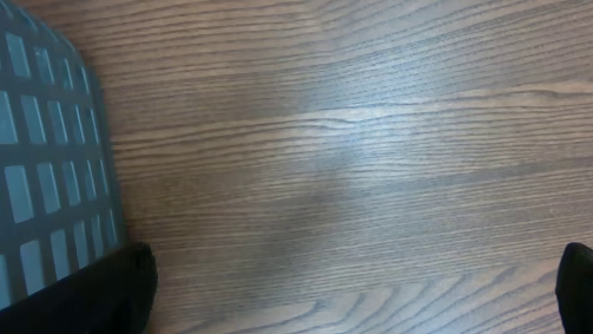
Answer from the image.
How far are the tips of the gripper jaws from the grey basket at (37,151) (m)?
Approx. 0.195 m.
